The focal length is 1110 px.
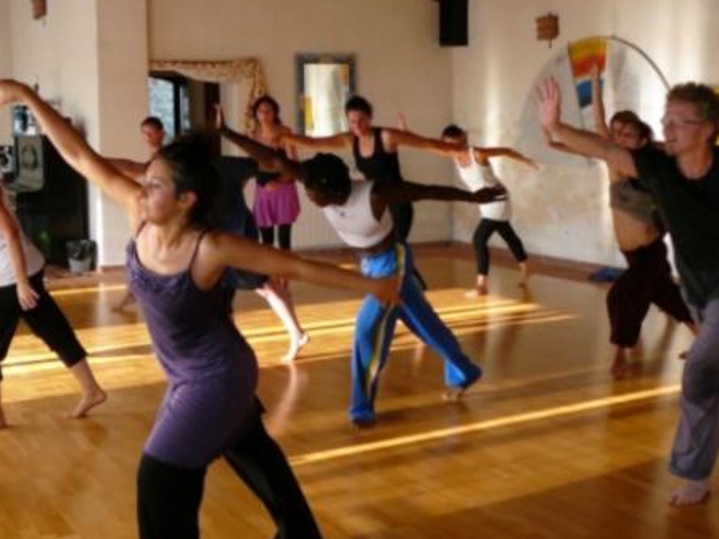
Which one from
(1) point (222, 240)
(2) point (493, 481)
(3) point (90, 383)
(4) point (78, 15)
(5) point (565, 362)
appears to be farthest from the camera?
(4) point (78, 15)

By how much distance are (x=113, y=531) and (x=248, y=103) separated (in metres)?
7.59

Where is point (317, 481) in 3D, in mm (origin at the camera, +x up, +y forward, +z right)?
(-792, 4118, -156)

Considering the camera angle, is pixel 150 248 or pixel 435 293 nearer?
pixel 150 248

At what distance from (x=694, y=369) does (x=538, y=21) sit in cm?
712

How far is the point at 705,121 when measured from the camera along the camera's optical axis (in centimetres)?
355

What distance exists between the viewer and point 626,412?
510 centimetres

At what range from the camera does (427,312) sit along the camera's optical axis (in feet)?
16.1

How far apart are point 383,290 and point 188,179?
21.9 inches

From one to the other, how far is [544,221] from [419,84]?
220 centimetres

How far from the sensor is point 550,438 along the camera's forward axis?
4680 mm

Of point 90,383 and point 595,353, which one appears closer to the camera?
point 90,383

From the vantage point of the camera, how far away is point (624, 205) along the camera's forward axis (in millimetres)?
5672

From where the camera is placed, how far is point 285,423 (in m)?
4.91

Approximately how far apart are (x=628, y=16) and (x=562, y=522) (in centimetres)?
661

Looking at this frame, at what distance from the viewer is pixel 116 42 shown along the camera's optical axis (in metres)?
9.92

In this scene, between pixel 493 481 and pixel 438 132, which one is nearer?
pixel 493 481

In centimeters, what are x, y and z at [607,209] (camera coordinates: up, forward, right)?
(52, 977, 218)

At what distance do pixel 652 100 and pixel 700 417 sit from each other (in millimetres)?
5807

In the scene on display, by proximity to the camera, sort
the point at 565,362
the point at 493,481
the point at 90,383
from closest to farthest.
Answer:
the point at 493,481 → the point at 90,383 → the point at 565,362

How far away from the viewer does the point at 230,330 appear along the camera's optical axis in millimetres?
2829

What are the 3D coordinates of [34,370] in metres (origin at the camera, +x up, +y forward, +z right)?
(-0.55, 6.02, -1.77)

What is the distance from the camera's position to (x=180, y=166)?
2700mm
